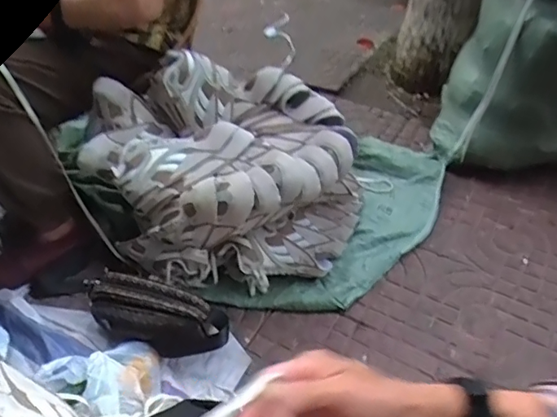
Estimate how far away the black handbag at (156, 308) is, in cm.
91.6
